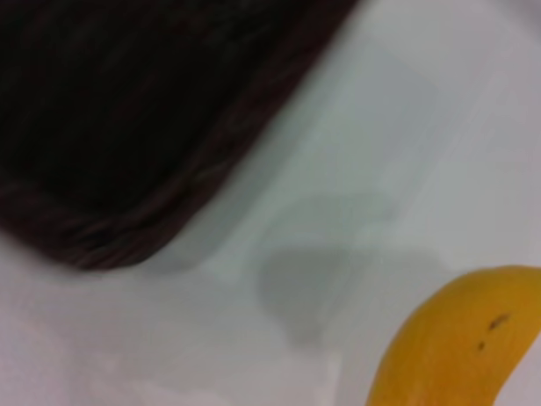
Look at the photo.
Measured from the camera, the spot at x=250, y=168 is 0.312 m away.
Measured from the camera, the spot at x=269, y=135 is 0.319 m away.
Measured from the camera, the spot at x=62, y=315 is 0.271 m away.
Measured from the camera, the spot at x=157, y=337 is 0.277 m away.
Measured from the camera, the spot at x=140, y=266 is 0.286 m away.
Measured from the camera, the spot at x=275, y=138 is 0.319 m away.
